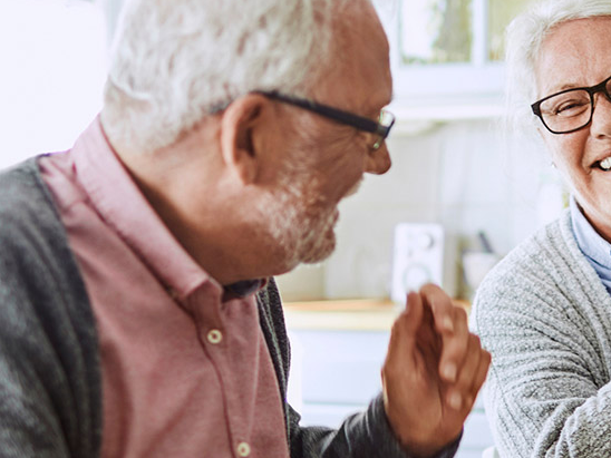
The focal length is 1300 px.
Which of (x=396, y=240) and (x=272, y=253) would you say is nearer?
(x=272, y=253)

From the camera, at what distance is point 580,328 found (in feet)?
4.70

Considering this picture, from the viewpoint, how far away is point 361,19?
0.90 m

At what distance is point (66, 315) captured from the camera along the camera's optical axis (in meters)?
0.79

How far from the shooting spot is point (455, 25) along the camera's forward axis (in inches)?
125

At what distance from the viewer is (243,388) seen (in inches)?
36.4

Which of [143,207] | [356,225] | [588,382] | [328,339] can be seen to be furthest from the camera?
[356,225]

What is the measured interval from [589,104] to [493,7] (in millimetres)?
1678

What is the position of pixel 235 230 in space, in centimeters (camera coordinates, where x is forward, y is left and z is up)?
(88, 5, 0)

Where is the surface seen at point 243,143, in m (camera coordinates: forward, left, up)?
(0.86, 0.04, 0.06)

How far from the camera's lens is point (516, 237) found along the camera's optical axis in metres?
3.38

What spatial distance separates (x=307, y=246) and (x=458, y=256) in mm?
2560

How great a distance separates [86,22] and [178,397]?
8.11ft

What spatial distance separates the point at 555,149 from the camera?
1.52 m

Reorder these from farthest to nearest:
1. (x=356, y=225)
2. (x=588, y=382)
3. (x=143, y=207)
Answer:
1. (x=356, y=225)
2. (x=588, y=382)
3. (x=143, y=207)

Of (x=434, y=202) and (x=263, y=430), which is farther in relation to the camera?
(x=434, y=202)

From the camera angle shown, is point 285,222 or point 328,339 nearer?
point 285,222

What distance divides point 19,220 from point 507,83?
37.1 inches

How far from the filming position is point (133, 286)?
2.75 feet

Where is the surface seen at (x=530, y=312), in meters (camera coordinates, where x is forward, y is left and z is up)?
(1.42, -0.25, -0.09)

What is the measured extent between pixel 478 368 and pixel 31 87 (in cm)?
213

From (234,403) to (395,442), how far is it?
0.78 feet

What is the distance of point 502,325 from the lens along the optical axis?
1429 mm
